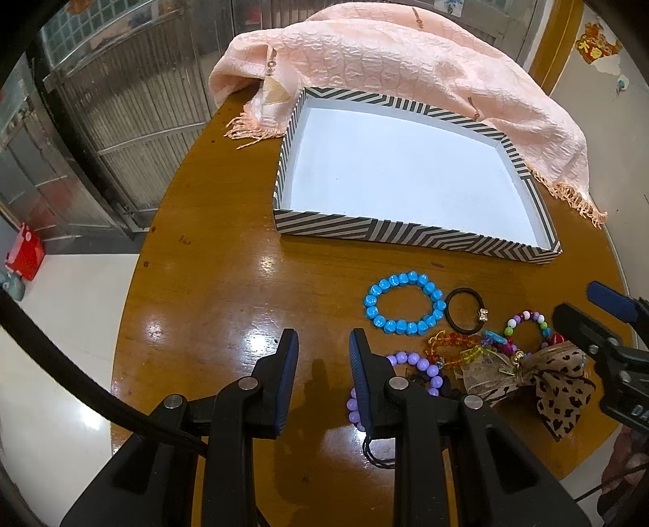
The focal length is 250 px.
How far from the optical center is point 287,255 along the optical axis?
213mm

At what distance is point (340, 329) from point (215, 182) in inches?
8.13

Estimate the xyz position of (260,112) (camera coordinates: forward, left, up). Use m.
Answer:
(0.275, 0.086, 0.213)

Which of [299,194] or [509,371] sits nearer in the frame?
[509,371]

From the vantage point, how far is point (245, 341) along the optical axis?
18.1cm

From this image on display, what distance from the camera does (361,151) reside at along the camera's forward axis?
0.268 metres

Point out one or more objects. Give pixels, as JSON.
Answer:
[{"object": "peach shawl", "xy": [406, 61]}]

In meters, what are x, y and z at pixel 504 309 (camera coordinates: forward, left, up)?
(0.201, -0.180, -0.038)

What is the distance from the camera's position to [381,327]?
0.190 metres

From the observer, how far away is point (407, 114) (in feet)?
0.973

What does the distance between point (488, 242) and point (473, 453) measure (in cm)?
20.4

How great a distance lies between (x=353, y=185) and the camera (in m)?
0.245

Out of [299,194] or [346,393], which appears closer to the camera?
[346,393]

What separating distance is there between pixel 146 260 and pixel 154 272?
0.069 feet

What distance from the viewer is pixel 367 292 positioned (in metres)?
0.203

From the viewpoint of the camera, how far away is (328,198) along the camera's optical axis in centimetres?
23.6

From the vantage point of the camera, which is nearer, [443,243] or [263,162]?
[443,243]

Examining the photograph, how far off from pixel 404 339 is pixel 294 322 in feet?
0.289
